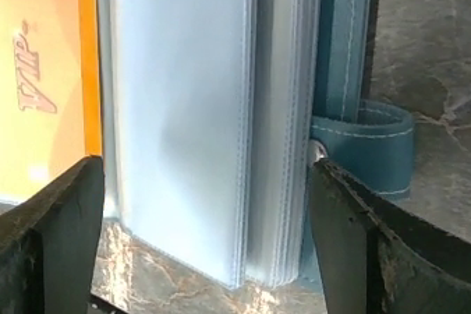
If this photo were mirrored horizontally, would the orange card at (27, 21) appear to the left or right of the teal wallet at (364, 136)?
Right.

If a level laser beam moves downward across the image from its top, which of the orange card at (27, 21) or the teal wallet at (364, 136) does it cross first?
The orange card.

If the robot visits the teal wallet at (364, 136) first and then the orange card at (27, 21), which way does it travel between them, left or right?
Left.

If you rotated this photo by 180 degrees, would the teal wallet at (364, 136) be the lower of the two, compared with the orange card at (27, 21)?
No.

